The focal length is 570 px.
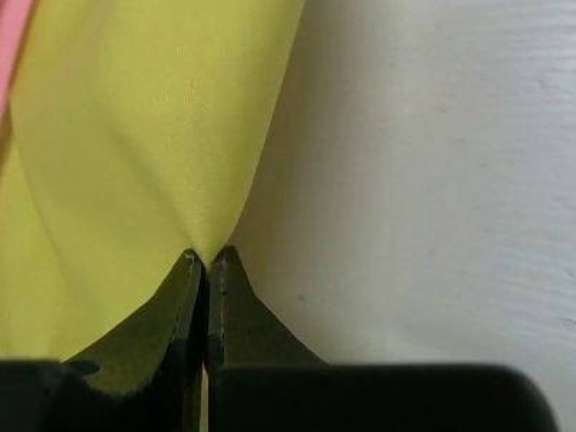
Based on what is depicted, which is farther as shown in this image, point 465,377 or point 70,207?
point 70,207

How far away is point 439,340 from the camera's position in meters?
0.199

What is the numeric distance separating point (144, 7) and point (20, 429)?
6.32 inches

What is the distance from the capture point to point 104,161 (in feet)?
0.613

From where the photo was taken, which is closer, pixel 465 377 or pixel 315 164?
pixel 465 377

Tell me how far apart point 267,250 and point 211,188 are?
8.3cm

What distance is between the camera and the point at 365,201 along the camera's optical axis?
21.3cm

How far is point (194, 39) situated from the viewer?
0.524 feet

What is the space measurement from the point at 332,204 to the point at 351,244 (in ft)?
0.055

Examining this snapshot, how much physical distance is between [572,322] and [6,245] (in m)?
0.234

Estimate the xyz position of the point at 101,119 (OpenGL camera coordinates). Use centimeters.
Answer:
(-6.1, 3.2, -17.9)

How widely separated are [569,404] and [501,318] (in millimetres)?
30

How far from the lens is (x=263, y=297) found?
0.762 ft

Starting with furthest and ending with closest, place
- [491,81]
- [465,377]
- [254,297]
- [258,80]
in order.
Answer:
[491,81] > [258,80] > [254,297] > [465,377]

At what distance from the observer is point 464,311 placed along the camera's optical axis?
0.195 meters

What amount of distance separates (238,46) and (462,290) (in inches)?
4.31

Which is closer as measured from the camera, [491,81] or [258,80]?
[258,80]

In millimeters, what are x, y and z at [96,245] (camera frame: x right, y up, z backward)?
(-69, -11, -199)

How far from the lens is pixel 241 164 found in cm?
15.8

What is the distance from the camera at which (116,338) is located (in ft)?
0.282

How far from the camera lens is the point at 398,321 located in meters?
0.206

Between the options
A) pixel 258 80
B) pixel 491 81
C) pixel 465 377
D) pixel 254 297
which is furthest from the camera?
pixel 491 81

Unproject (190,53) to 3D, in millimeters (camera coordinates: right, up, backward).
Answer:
(-28, 47, -159)
